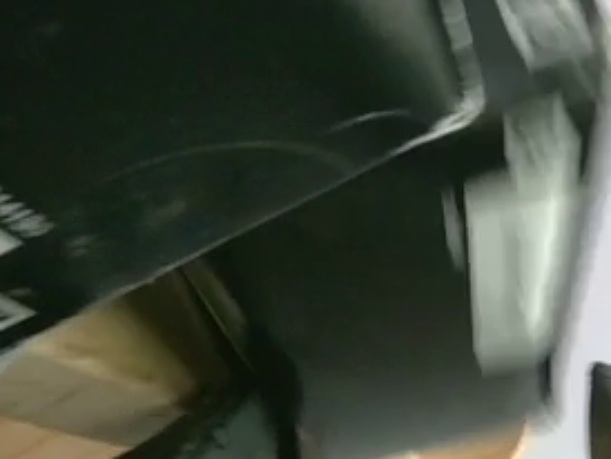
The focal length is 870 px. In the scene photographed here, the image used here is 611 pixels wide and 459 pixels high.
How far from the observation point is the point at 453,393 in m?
0.134

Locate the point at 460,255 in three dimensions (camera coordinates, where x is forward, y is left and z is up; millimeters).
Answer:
(108, -19, -3)

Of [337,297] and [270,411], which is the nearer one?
[337,297]

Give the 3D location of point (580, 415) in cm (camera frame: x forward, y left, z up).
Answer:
(50.7, -16.6, -11.3)

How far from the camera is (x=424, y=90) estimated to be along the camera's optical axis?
0.069 metres

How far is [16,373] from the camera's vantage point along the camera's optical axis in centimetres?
10.4

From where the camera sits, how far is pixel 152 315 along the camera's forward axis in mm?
131

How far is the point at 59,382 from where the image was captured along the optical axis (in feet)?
0.361

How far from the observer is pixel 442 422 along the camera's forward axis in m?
0.141

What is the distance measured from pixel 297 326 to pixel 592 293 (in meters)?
0.420

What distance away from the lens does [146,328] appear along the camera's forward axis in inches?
5.02

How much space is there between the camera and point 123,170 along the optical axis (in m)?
0.065

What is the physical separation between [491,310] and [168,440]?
0.046 meters

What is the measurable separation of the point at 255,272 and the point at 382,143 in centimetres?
4.5

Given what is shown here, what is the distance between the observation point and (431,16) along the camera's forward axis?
0.219 ft

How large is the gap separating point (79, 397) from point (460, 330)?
5.1 centimetres

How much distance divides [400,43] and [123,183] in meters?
0.023

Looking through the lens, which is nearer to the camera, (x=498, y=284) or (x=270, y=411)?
(x=498, y=284)

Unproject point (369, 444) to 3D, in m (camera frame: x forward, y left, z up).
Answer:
(0.147, -0.011, -0.037)

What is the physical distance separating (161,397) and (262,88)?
7.4 centimetres
